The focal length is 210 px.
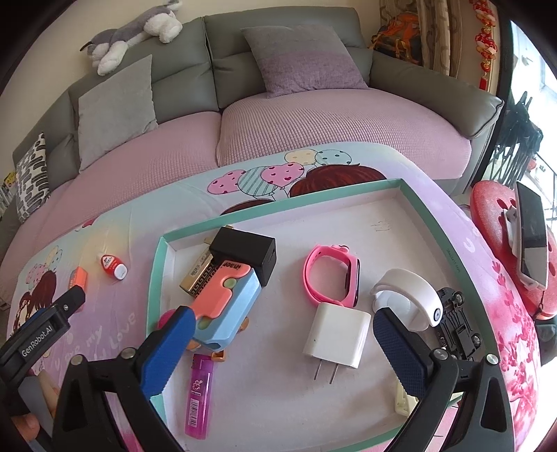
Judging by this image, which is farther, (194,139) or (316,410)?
(194,139)

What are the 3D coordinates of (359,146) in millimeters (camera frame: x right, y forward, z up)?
(135, 333, 175)

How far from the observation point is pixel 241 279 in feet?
0.513

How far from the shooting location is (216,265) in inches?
8.02

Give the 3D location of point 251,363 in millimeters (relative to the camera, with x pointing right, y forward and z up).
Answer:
(-25, 155, -96)

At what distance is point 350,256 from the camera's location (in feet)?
0.594

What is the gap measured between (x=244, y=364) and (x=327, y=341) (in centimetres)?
7.2

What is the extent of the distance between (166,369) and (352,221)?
8.38 inches

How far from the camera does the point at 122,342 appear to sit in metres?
0.171

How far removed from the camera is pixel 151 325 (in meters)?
0.159

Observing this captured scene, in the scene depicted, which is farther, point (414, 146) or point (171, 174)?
point (414, 146)

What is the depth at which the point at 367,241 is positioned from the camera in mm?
207

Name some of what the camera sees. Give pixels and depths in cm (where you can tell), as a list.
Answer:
- red stool (487, 209)
- black toy car (460, 323)
- gold lighter (198, 271): 19.0 cm
- white plug charger (336, 336): 13.6 cm
- phone (531, 233)
- black box (249, 252): 16.8 cm

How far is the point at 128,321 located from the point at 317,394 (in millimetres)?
210

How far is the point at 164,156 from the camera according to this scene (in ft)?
1.399

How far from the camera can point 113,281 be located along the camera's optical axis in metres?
0.221

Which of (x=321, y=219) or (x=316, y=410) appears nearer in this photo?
(x=316, y=410)

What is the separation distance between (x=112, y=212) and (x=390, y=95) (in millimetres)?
914
